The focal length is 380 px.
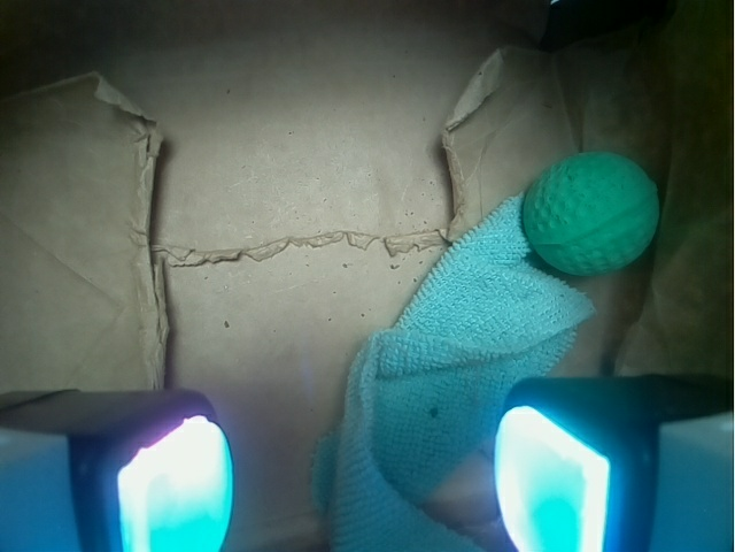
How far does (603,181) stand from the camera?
0.347 ft

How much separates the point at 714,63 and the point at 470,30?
79mm

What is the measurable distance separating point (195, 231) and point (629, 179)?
0.135 metres

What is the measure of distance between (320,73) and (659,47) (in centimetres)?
11.2

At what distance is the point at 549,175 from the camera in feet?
0.383

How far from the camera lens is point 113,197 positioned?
0.120 meters

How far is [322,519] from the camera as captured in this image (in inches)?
4.90

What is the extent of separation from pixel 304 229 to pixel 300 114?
4.1cm

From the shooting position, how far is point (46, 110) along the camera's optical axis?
4.53 inches

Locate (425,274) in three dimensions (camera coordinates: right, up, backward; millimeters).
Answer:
(27, 2, -136)

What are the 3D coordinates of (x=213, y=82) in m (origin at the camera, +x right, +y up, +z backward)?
(-0.047, 0.068, -0.127)

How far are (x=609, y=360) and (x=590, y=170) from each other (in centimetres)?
7.4

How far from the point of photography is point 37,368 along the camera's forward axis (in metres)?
0.115

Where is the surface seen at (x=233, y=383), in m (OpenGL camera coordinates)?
(-0.038, -0.034, -0.124)

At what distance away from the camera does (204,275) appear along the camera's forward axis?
125mm

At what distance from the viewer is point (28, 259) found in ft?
0.383

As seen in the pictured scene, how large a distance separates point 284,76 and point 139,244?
0.249 ft

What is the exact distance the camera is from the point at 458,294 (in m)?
0.124

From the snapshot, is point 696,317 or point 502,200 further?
point 502,200
